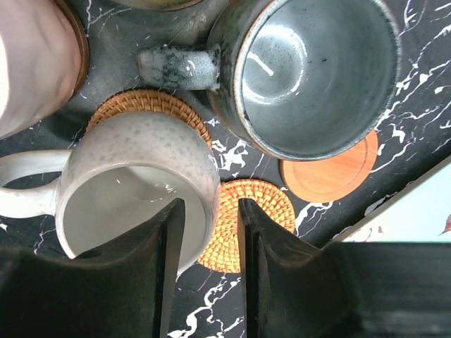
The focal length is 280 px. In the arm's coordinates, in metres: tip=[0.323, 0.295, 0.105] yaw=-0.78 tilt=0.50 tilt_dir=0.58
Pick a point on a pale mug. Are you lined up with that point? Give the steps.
Pale mug: at (139, 161)
Where the gripper would land: (211, 202)
Offset right in the picture ≈ -0.033 m
Offset up in the picture ≈ 0.028 m
Picture right, in the arm's axes = (cos(yaw), sin(yaw)) = (cos(-0.78), sin(-0.78)) = (0.711, -0.703)
Picture up, in the arm's axes = (-sin(yaw), cos(yaw)) = (0.703, 0.711)
Move = offset right × picture right + offset up × picture up = -0.033 × (0.711, -0.703) + 0.028 × (0.703, 0.711) = (-0.004, 0.043) m
Goal = tip + move = (0.323, 0.295) + (-0.004, 0.043) = (0.319, 0.338) m
Distance to move = √((-0.004)² + 0.043²) = 0.043 m
Lined up (within 0.02 m)? 0.043 ≥ 0.02, so no
